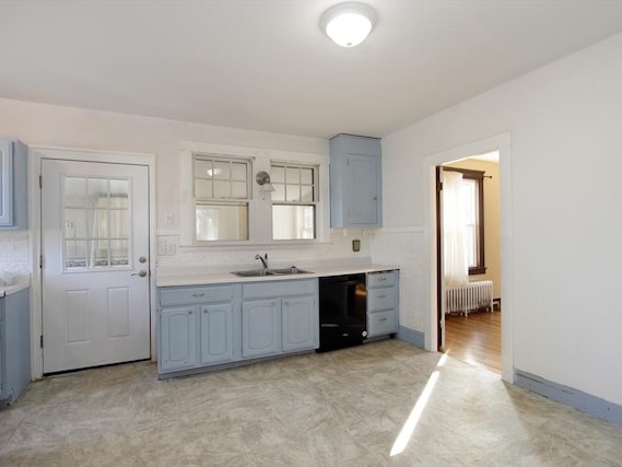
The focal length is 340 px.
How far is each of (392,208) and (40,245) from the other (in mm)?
3688

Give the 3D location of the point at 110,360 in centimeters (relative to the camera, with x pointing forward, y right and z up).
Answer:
(335, -197, -125)

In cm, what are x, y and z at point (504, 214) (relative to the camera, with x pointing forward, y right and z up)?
(284, 166, 16)

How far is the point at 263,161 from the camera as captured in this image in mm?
3989

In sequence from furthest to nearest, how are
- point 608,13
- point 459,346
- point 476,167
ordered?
1. point 476,167
2. point 459,346
3. point 608,13

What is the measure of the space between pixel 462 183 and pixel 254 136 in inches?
135

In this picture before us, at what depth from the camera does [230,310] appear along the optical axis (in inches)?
127

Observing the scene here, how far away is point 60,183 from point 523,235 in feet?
13.7

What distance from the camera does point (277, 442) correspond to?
6.86 feet

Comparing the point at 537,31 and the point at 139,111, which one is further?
the point at 139,111

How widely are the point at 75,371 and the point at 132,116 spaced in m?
2.55

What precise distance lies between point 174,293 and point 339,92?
7.59 feet

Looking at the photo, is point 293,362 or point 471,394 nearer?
point 471,394

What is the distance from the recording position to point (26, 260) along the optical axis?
3.09 meters

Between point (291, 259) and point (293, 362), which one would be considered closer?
point (293, 362)

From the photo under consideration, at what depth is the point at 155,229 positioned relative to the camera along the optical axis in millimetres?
3519

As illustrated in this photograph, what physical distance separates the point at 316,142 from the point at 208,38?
89.5 inches

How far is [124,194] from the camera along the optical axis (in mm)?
3446

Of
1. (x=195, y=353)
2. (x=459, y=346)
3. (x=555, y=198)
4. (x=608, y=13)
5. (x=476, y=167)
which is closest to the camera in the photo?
(x=608, y=13)

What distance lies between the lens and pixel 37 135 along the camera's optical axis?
3.14 m

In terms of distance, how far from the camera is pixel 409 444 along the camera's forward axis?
6.66ft

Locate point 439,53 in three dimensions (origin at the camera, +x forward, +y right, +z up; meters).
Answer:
(2.32, 0.90, 1.26)

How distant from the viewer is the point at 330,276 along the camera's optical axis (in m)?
3.65
